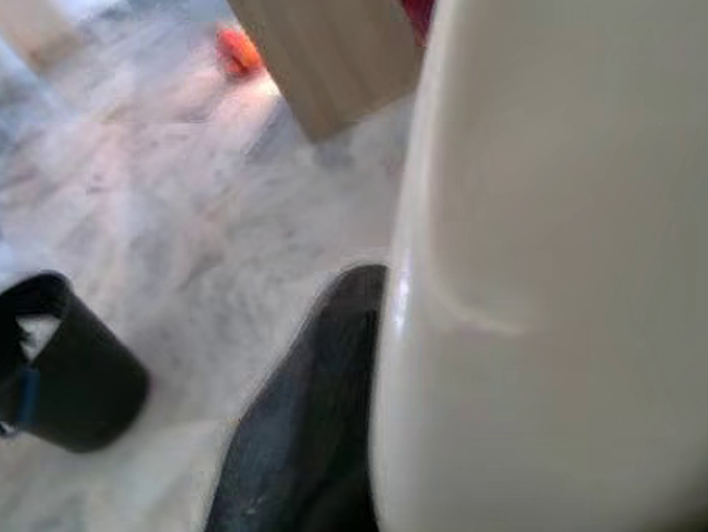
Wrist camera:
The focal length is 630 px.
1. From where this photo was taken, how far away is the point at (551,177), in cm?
6.0
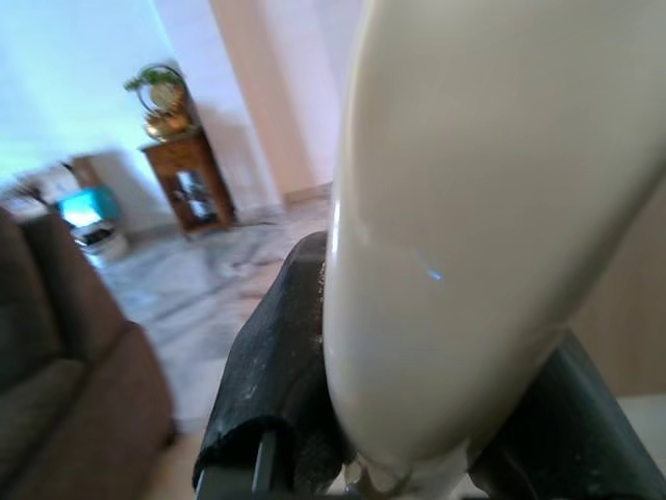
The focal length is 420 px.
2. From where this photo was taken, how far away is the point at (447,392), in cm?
6.6
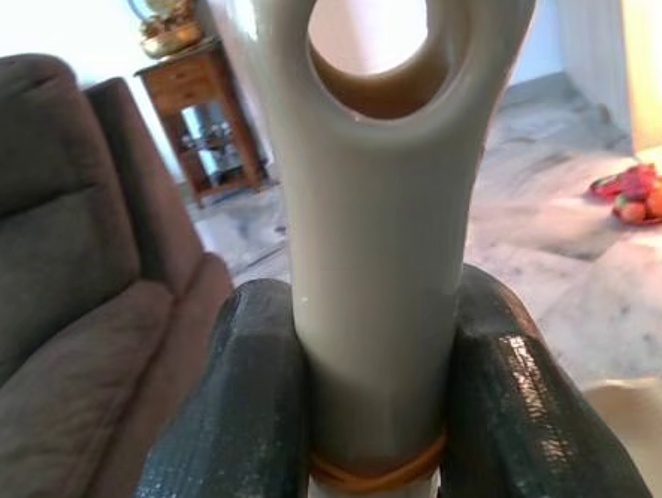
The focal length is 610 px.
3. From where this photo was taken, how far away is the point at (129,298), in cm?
91.6
